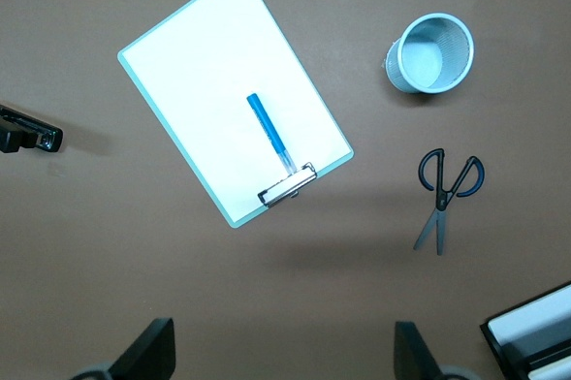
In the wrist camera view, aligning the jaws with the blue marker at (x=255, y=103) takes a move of 67 mm left and 146 mm up.
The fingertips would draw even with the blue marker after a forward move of 392 mm.
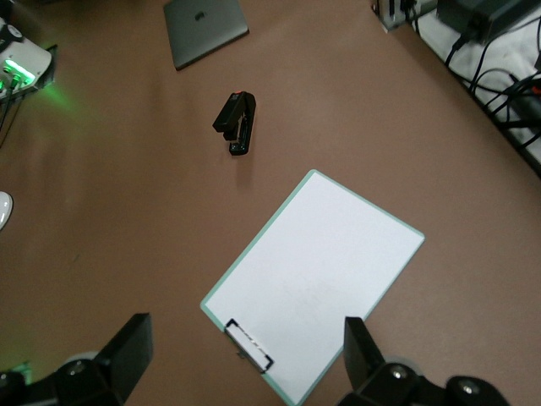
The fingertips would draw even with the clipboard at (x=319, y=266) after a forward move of 340 mm.
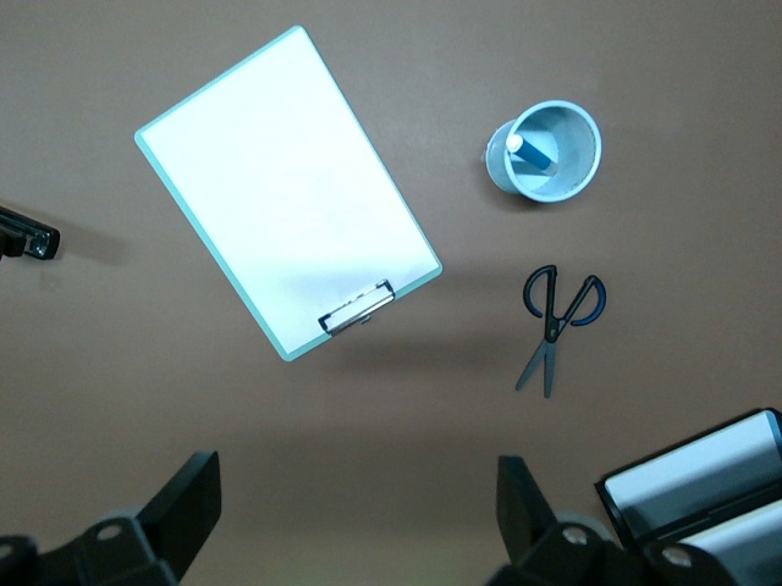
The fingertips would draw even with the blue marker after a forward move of 274 mm.
